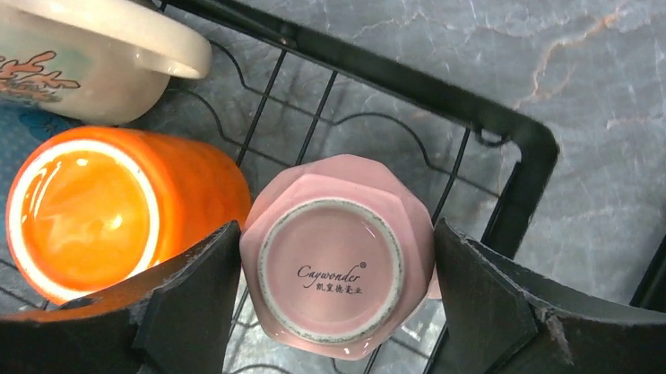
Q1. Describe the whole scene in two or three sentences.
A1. Seen from above, a black wire rack stands on a grey marbled surface with several upturned or tipped pieces of crockery in it. A pink faceted cup with its base facing the camera sits between two dark gripper fingers. To the left are a shiny orange cup and a cream one with an orange-brown design.

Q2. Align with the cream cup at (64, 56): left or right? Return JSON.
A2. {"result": "left"}

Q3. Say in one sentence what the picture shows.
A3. A black gripper holds an upside-down pink cup over a black wire rack that also holds an orange cup and a cream cup.

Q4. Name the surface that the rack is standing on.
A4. A grey marbled surface

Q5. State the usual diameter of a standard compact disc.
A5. About 12 centimetres

